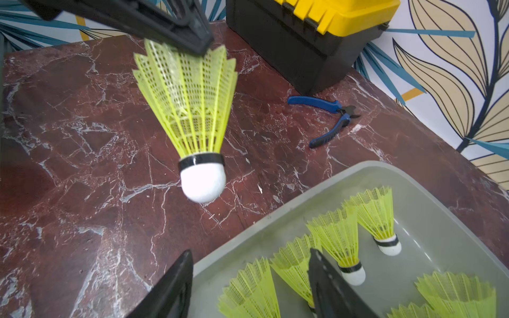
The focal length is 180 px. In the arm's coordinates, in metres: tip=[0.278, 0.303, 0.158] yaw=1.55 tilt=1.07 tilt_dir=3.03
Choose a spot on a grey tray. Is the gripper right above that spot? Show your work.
Grey tray: pixel (442, 246)
Going straight down, the gripper lands at: (231, 274)
Error right in the picture ≈ 0.270 m
Error up in the picture ≈ 0.033 m
Picture right, in the arm's axes = (cos(yaw), sin(yaw)) = (cos(1.55), sin(1.55)) = (0.021, 1.000)
Picture up, in the arm's axes = (-sin(yaw), cos(yaw)) = (-1.000, 0.021)
Move = error right × picture right + error up × picture up = 0.270 × (0.021, 1.000) + 0.033 × (-1.000, 0.021) = (-0.027, 0.271) m
Target = tip + move = (0.278, 0.303) + (-0.027, 0.271) = (0.251, 0.574) m
Distance to move = √((-0.027)² + 0.271²) = 0.272 m
Lined up (within 0.02 m)? 0.272 ≥ 0.02, so no
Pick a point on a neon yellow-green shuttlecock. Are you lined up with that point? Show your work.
Neon yellow-green shuttlecock: pixel (458, 287)
Going straight down, the gripper lands at: (231, 274)
Error right in the picture ≈ 0.271 m
Error up in the picture ≈ -0.008 m
Picture right, in the arm's axes = (cos(yaw), sin(yaw)) = (cos(1.55), sin(1.55)) = (0.021, 1.000)
Picture up, in the arm's axes = (-sin(yaw), cos(yaw)) = (-1.000, 0.021)
Move = error right × picture right + error up × picture up = 0.271 × (0.021, 1.000) + (-0.008) × (-1.000, 0.021) = (0.014, 0.271) m
Target = tip + move = (0.278, 0.303) + (0.014, 0.271) = (0.292, 0.574) m
Distance to move = √(0.014² + 0.271²) = 0.271 m
Lined up (within 0.02 m)? 0.271 ≥ 0.02, so no
